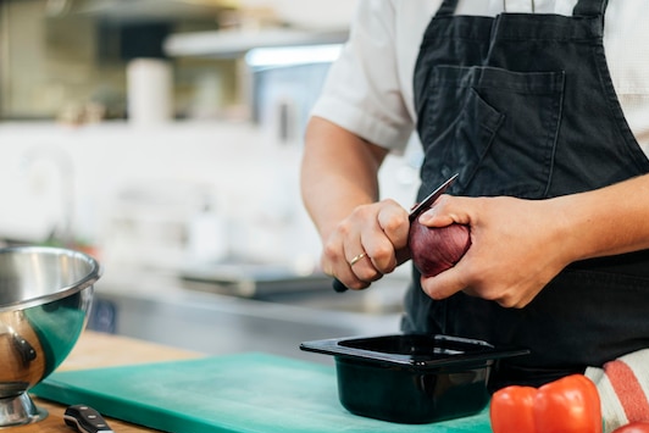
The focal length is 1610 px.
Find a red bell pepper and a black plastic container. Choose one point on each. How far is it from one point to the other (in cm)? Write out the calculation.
Red bell pepper: pixel (549, 425), depth ≈ 132.4 cm
Black plastic container: pixel (412, 376), depth ≈ 149.0 cm
Difference across the image ≈ 11.3 cm
Depth difference = 149.0 - 132.4 = 16.6 cm
Distance = √(difference across the image² + depth difference²) = √(11.3² + 16.6²) = 20.1 cm
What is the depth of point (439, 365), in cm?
145.2
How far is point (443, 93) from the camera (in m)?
1.68
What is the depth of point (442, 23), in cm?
167.8
